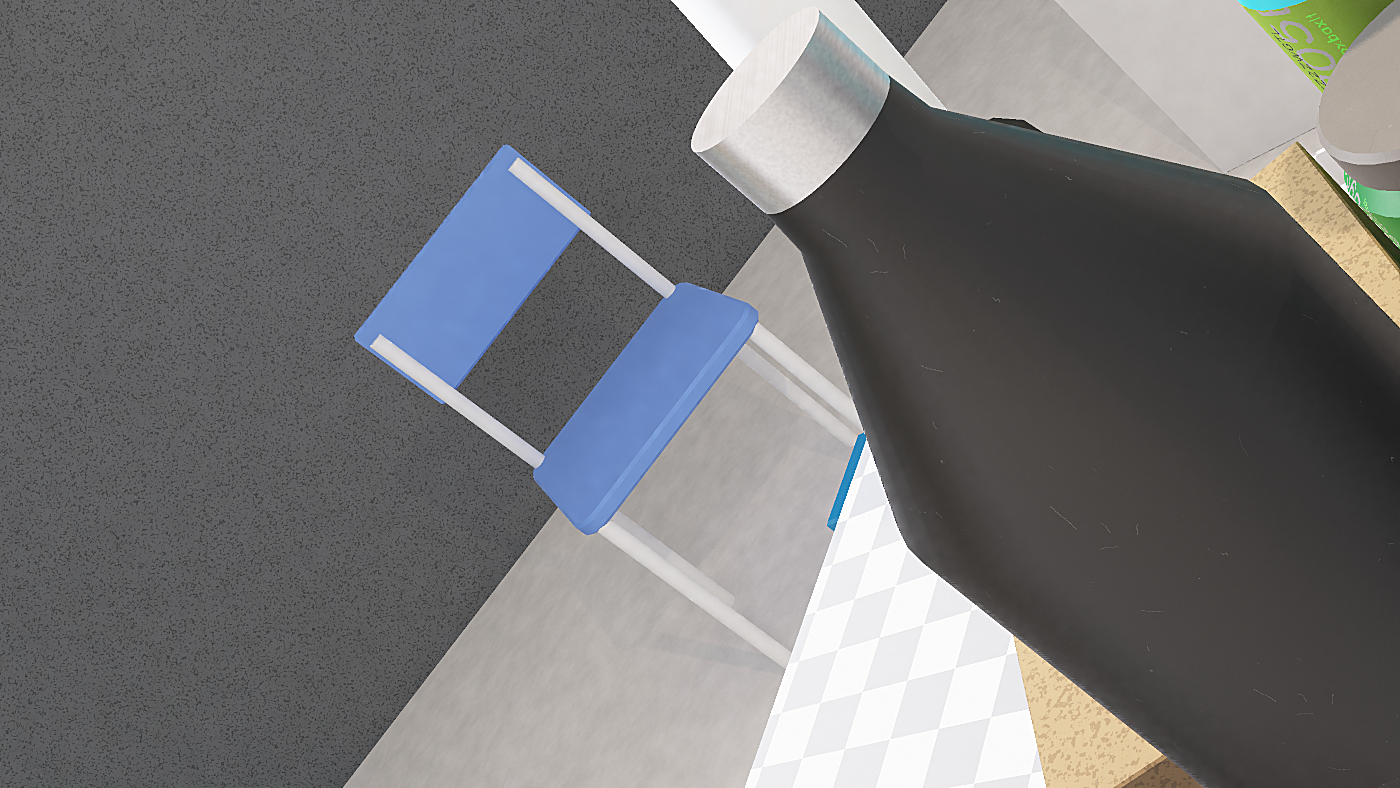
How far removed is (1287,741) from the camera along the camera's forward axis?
0.259m

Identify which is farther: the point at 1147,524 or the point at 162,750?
the point at 162,750

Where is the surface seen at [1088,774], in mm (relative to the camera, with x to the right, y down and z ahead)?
(106, 104, 415)

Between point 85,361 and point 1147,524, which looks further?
point 85,361

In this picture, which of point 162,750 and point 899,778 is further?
point 162,750

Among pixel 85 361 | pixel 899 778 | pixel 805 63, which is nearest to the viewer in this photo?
pixel 805 63

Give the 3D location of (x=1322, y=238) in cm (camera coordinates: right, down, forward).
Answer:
(19.8, -4.9, 48.2)

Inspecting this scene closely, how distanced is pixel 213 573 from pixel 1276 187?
3.519 m

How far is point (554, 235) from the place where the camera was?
8.601ft

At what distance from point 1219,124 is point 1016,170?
2.263 m

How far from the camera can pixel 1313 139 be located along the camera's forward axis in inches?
89.68

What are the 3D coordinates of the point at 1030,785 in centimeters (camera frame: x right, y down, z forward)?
(12.5, 14.8, 57.2)

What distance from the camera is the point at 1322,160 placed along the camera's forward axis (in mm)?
676

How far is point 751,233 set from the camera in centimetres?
397.5

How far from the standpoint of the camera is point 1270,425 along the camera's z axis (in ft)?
0.762

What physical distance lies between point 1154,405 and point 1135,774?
20.3 centimetres

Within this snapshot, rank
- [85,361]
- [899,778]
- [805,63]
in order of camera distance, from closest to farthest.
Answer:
[805,63] < [899,778] < [85,361]

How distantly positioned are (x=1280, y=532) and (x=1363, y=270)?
25.2 cm

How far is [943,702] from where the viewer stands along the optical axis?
2.121ft

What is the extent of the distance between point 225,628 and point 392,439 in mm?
617

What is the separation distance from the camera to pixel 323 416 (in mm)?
3728

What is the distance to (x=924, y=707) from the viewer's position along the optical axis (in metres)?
0.655

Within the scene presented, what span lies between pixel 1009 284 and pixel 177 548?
12.160ft
